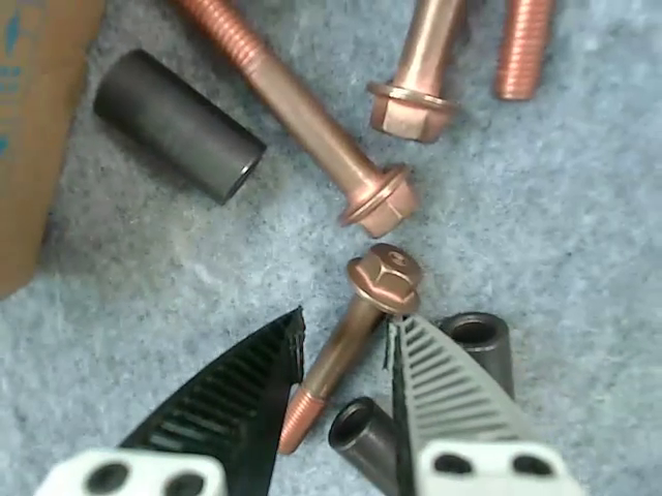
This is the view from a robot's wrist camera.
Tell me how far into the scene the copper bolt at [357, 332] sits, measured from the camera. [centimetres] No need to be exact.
12 centimetres
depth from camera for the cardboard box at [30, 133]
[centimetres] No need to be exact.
10 centimetres
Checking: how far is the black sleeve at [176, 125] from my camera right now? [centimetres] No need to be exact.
10 centimetres
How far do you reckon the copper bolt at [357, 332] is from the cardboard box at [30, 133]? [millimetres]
87 millimetres
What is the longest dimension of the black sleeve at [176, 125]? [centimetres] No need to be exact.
3 centimetres
